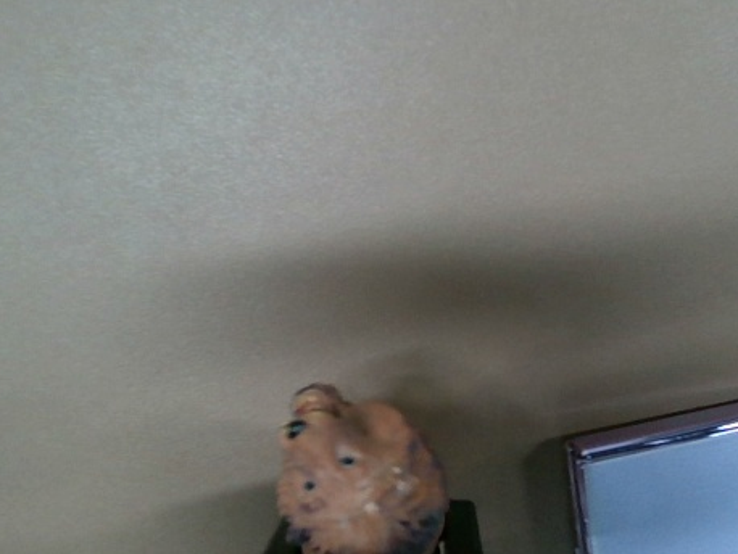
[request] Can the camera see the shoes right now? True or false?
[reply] False
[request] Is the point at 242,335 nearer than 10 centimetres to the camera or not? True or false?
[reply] False
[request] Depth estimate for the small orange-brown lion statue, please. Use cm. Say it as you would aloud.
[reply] Twelve centimetres
